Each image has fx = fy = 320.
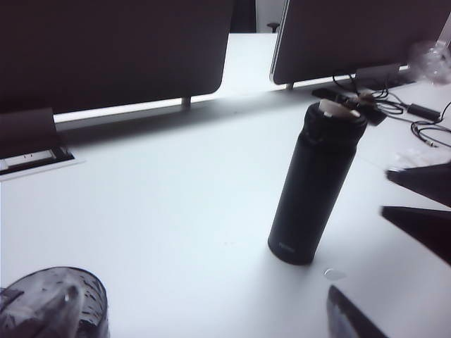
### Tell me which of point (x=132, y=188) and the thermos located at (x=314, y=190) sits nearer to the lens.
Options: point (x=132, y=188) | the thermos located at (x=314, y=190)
the thermos located at (x=314, y=190)

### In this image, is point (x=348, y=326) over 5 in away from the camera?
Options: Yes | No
No

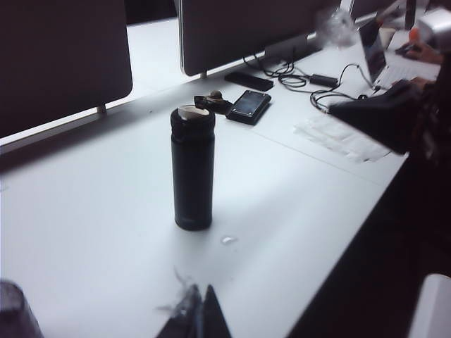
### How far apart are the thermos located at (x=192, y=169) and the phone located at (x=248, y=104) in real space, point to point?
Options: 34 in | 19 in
19 in

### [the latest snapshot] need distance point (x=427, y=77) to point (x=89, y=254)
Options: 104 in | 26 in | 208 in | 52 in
52 in

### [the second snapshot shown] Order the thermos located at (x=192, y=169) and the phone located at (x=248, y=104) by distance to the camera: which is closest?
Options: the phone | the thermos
the thermos

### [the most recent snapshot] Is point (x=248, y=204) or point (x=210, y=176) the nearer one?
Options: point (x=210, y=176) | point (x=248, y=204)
point (x=210, y=176)

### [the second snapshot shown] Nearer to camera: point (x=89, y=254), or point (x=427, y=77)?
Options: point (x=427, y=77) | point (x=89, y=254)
point (x=89, y=254)

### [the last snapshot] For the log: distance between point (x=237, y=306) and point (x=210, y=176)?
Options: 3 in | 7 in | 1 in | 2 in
7 in

